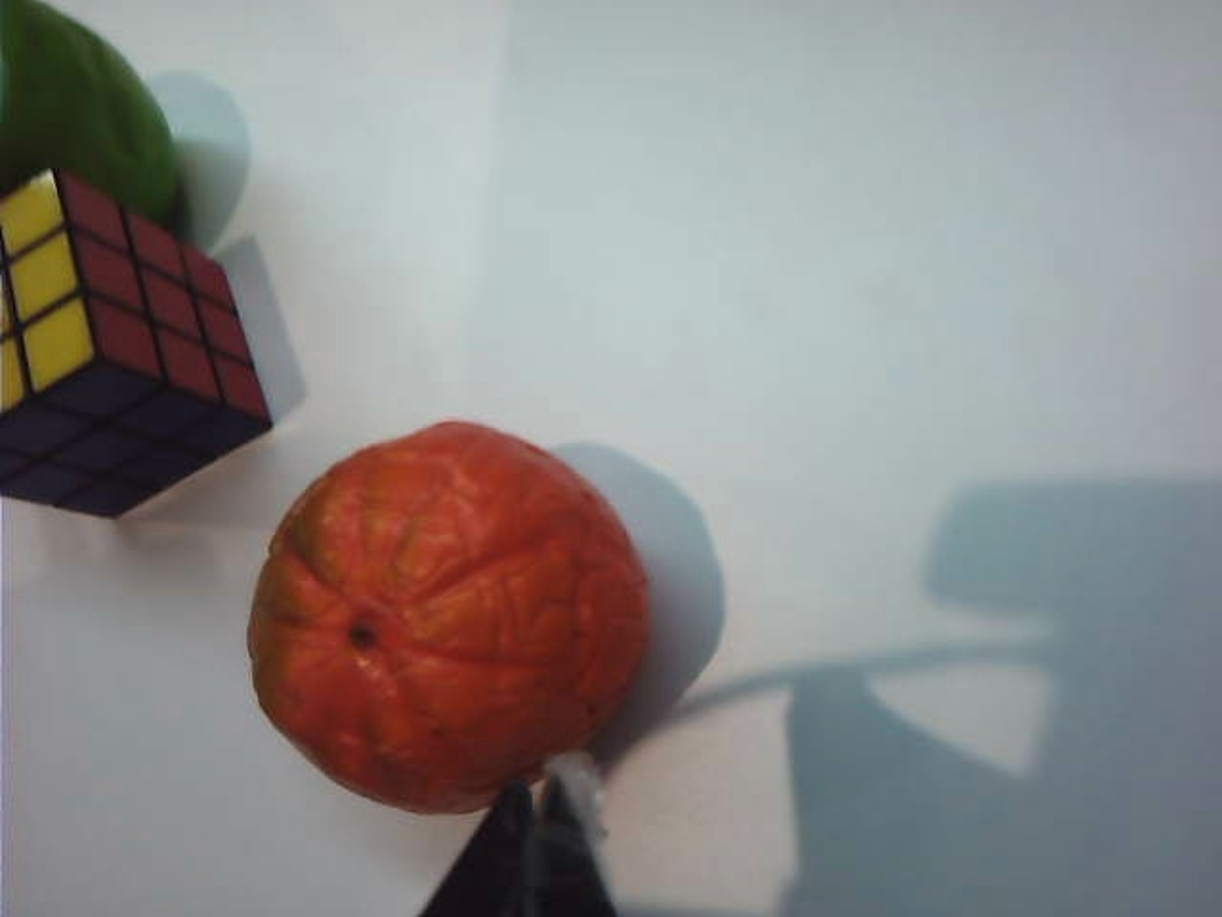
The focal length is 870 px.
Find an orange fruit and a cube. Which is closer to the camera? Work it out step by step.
Orange fruit: pixel (447, 635), depth ≈ 13.9 cm
Cube: pixel (128, 381), depth ≈ 20.1 cm
Comparison: 13.9 < 20.1
Closer: orange fruit
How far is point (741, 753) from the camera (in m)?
0.19
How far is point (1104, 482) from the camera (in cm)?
18.0
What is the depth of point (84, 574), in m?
0.25
